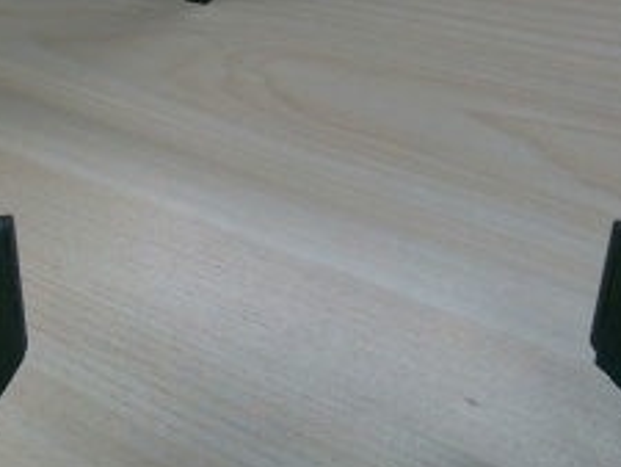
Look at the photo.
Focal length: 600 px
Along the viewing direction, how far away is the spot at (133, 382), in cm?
It's 16.4 cm away.

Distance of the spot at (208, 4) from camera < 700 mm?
yes

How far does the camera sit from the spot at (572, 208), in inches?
8.0 in or so.

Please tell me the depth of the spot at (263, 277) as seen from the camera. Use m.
The depth is 0.187 m.

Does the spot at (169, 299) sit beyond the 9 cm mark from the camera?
yes

